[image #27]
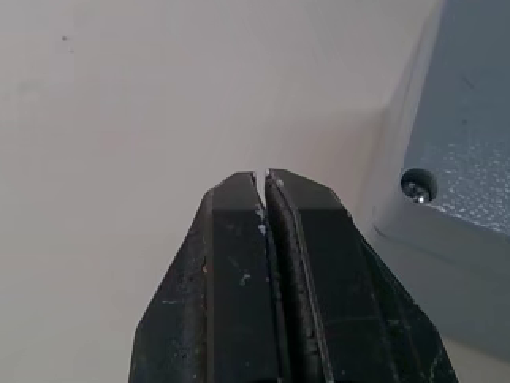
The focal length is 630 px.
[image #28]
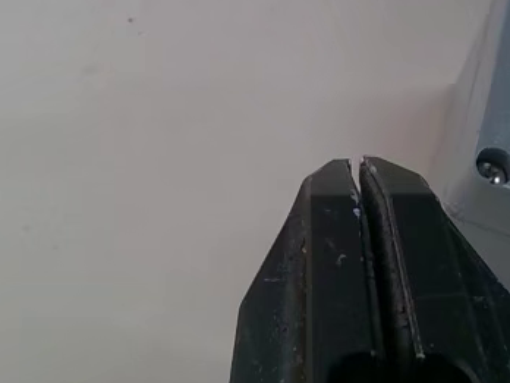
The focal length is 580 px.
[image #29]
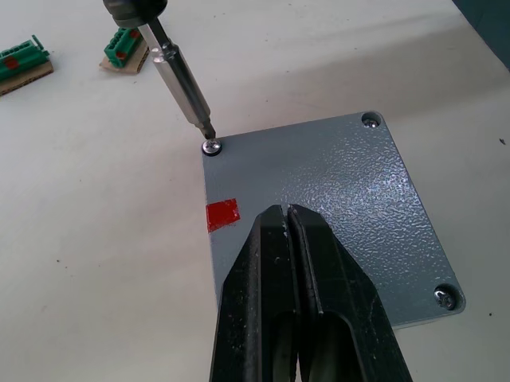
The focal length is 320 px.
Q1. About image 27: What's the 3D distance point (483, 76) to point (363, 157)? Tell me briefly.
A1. Best guess: 5.5 centimetres.

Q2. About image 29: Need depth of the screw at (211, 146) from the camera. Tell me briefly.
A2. 12.3 centimetres from the camera.

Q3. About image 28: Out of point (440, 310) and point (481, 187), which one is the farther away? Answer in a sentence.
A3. The farther one is point (481, 187).

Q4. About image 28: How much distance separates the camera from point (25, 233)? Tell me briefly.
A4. Somewhere near 15.4 centimetres.

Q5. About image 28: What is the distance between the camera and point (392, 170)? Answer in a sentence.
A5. I'd say 9.0 centimetres.

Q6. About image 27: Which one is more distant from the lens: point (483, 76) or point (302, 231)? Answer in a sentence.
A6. Point (483, 76) lies farther out.

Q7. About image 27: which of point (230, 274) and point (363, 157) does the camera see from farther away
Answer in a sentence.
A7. The more distant is point (363, 157).

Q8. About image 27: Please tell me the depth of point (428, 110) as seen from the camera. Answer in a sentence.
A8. It's 13.0 centimetres away.

